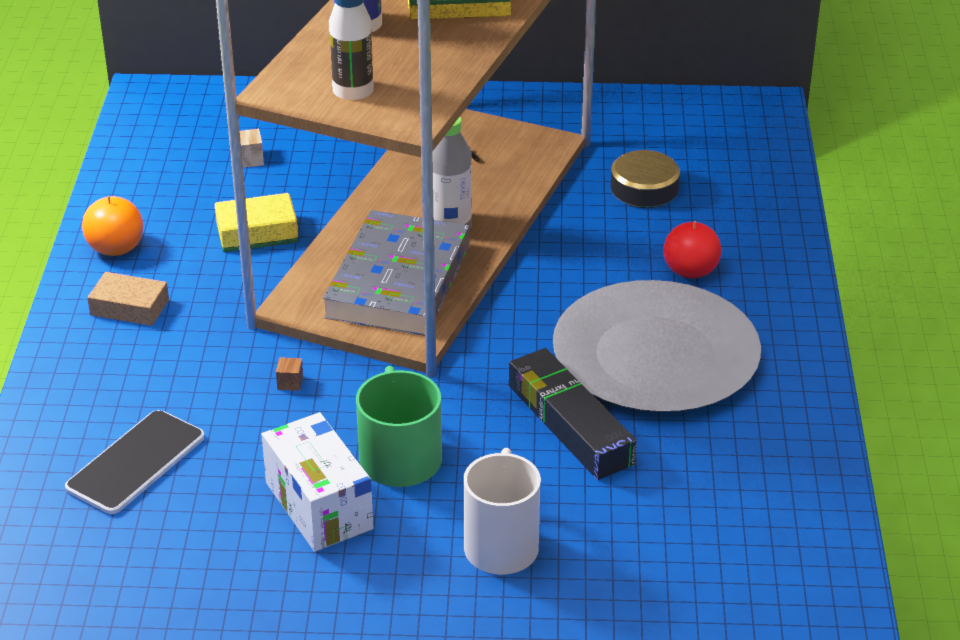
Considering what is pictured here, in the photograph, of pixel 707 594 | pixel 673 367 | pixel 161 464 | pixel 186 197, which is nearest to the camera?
pixel 707 594

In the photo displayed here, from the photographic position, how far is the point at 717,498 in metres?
1.996

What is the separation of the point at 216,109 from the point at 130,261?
1.129ft

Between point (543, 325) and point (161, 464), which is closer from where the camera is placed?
point (161, 464)

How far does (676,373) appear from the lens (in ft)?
7.043

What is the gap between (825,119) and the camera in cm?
405.0

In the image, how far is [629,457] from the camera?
2.023 m

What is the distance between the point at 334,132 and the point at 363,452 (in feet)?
1.086

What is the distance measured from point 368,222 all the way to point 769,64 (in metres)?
0.646

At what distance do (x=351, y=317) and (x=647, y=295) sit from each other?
1.122 ft

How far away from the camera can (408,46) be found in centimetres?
212.3

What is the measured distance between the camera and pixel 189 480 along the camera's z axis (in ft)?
6.619

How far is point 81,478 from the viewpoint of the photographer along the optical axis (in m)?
2.008

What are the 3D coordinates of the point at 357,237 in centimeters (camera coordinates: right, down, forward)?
(-14.4, -9.7, 228.1)

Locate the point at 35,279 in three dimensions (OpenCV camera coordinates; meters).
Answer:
(-0.826, -0.075, 3.617)

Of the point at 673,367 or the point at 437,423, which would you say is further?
the point at 673,367

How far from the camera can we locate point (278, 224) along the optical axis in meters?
2.322
